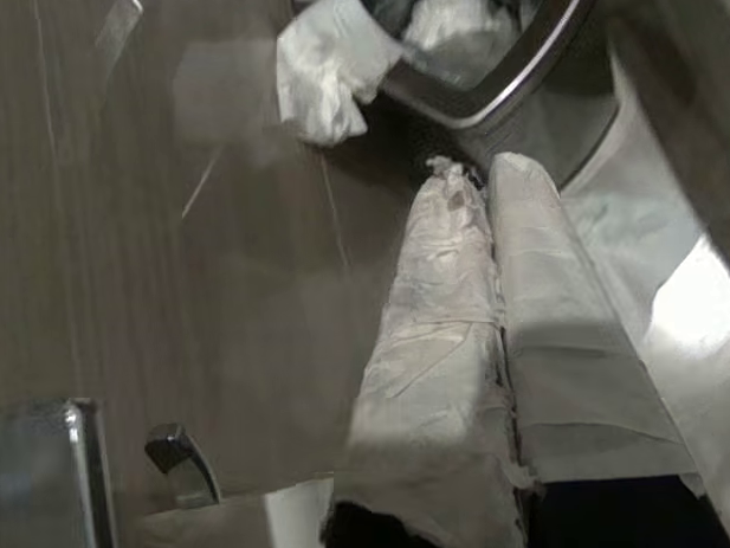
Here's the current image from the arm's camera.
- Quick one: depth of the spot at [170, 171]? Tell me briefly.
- The z-distance from the camera to the spot at [170, 171] is 409 mm.
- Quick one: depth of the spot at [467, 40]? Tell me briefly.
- The z-distance from the camera to the spot at [467, 40] is 642 mm.
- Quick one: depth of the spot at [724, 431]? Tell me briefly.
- The z-distance from the camera to the spot at [724, 431] is 751 mm.
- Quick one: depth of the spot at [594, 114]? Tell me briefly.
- The z-distance from the camera to the spot at [594, 114] is 778 mm.
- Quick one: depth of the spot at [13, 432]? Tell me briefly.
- The z-distance from the camera to the spot at [13, 432] is 161 mm.
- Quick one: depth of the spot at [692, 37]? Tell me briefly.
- The z-distance from the camera to the spot at [692, 37] is 772 mm.
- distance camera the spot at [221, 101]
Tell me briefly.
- Seen from the camera, the spot at [221, 101] lies at a depth of 488 mm.
